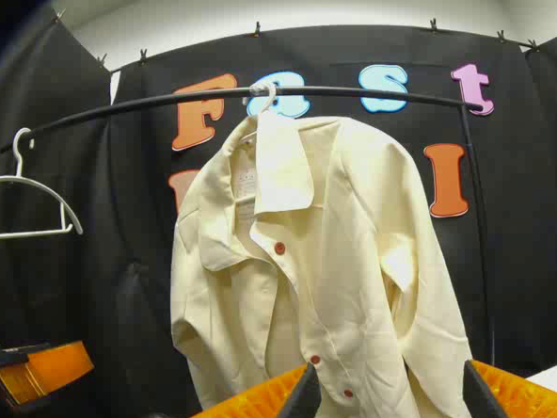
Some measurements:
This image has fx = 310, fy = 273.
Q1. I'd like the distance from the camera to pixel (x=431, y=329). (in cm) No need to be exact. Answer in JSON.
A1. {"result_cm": 26}

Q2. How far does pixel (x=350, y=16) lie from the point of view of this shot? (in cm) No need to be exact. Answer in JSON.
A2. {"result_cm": 118}

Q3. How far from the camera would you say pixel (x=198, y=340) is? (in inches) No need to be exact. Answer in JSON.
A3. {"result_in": 17}

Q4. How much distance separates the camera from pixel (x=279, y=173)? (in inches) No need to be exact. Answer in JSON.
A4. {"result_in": 15}

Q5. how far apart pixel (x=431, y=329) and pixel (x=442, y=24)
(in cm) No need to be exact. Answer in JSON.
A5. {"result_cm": 165}

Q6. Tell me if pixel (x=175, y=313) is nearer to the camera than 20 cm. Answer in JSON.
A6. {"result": false}

